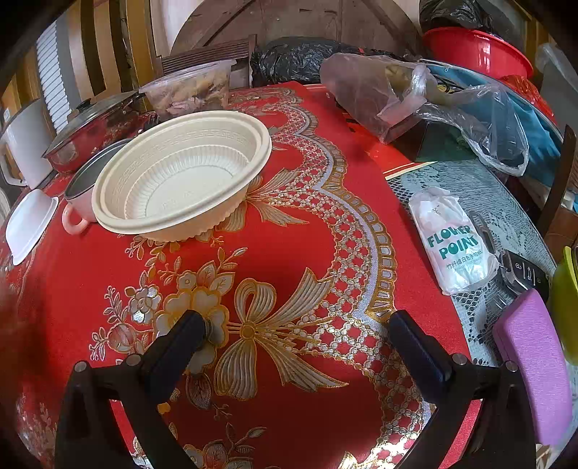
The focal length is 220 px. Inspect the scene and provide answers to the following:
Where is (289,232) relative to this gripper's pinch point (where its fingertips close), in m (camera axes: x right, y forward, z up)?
(-0.004, 0.023, 0.047)

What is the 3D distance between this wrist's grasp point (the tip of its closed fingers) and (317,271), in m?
0.026

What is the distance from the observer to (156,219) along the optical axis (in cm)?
10.0

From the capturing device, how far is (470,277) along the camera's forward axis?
111mm

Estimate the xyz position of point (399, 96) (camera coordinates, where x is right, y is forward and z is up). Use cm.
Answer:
(9.5, 15.1, 13.9)

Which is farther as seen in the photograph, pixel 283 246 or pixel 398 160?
pixel 398 160

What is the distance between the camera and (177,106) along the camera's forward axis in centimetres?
25.0

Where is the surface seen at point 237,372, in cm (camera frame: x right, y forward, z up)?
(-2.9, 9.8, -6.3)

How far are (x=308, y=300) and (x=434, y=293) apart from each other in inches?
3.30

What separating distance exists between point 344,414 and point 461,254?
12.0cm

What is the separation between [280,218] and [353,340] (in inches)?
3.81

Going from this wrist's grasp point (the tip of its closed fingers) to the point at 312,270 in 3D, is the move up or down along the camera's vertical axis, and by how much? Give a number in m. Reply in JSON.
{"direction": "up", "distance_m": 0.023}

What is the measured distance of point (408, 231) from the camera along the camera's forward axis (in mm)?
153

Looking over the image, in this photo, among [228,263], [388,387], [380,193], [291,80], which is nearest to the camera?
[388,387]

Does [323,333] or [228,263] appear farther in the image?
[228,263]

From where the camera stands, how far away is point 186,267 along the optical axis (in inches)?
5.32

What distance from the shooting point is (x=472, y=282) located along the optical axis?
110 mm

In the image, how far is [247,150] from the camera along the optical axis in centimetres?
17.0

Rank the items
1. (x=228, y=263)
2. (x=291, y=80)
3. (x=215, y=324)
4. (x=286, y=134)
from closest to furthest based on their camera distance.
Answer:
(x=215, y=324) < (x=228, y=263) < (x=286, y=134) < (x=291, y=80)

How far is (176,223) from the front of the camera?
10.5 centimetres

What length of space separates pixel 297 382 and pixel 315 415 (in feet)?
0.067

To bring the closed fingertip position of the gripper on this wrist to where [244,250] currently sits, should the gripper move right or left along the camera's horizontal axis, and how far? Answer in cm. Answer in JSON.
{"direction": "left", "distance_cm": 3.4}

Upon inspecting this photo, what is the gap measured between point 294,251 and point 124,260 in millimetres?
134

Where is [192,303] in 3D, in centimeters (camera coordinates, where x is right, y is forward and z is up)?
(-6.1, 12.0, -3.3)

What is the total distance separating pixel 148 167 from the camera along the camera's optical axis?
170 mm

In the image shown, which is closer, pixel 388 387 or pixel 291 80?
pixel 388 387

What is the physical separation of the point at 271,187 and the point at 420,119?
0.560 ft
